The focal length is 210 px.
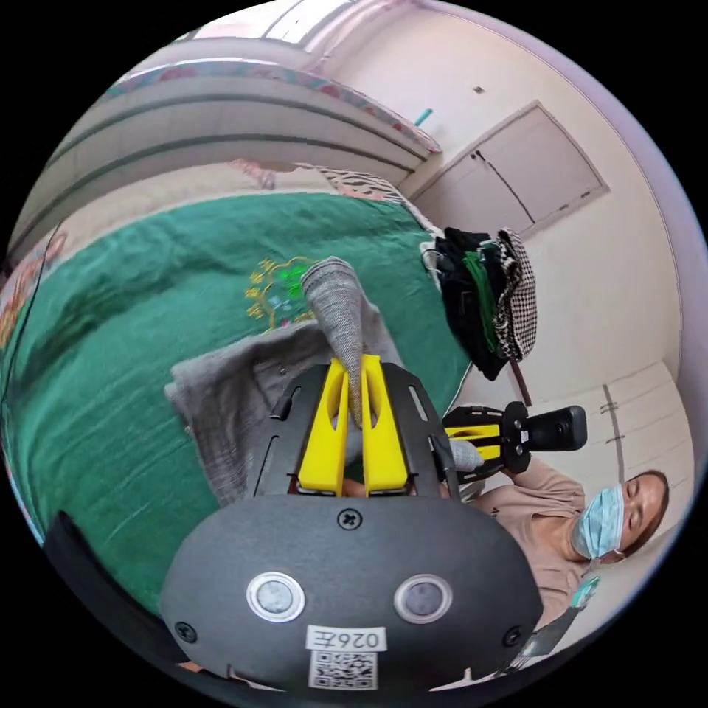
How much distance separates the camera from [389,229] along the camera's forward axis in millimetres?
809

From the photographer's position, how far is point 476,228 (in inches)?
78.19

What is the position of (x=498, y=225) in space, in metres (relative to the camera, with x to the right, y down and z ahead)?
(1.677, -1.587, 1.792)

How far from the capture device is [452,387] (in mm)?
698

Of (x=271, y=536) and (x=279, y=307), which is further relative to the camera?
(x=279, y=307)

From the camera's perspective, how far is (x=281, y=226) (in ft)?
1.606

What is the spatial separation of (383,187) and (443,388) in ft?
3.849

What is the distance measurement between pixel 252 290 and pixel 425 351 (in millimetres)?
547

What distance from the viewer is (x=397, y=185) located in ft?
7.370

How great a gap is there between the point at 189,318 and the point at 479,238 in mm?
1132

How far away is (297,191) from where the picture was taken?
1.939 feet

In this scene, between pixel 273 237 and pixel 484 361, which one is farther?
pixel 484 361

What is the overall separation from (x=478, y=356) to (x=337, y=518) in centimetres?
95.2

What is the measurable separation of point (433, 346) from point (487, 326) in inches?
11.12

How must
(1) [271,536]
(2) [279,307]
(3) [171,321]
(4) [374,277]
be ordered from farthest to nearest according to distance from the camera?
(4) [374,277] → (2) [279,307] → (3) [171,321] → (1) [271,536]

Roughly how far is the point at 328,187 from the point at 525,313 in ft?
3.242

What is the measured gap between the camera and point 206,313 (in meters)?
0.345

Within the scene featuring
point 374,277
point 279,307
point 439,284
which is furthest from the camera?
point 439,284

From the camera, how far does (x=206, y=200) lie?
0.374 m

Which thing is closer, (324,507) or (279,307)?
(324,507)

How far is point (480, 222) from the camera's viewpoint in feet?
6.293

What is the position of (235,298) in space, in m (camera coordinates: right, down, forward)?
(-0.255, -0.132, 0.388)

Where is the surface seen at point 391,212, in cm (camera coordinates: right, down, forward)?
(17.8, -72.2, 86.1)
